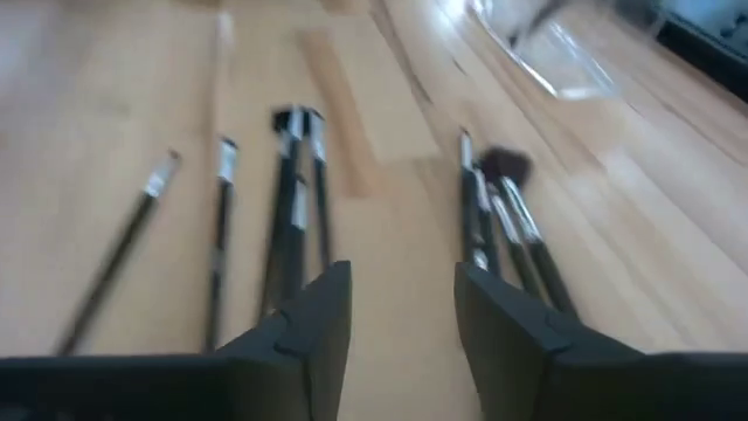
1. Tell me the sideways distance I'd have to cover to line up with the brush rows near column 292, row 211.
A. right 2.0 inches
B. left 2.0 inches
B
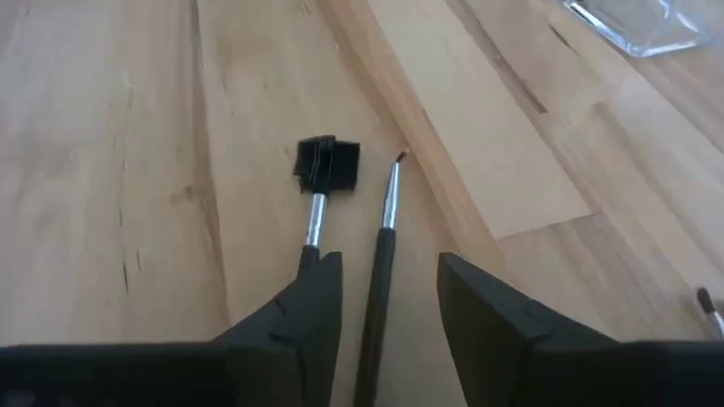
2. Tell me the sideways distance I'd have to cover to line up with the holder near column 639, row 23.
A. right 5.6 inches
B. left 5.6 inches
A
